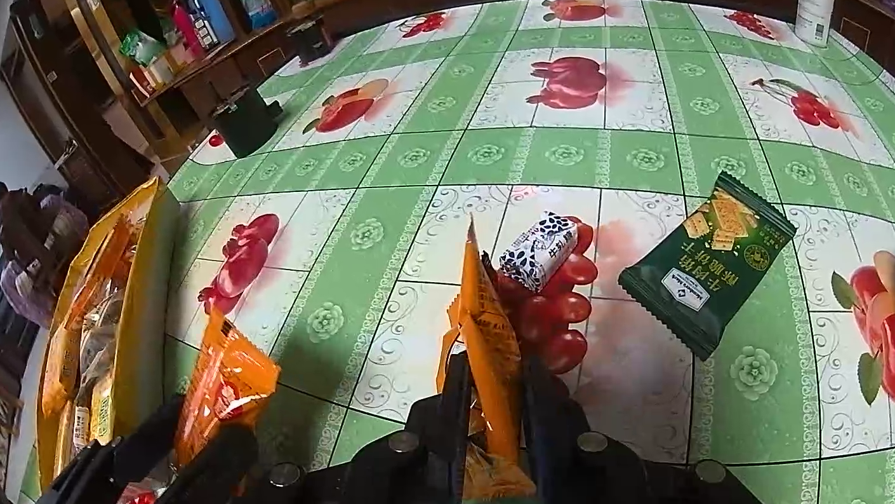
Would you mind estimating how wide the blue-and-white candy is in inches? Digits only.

0.9

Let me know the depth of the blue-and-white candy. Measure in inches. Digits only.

6.7

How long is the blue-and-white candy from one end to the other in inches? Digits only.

1.5

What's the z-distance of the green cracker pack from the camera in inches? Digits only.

6.0

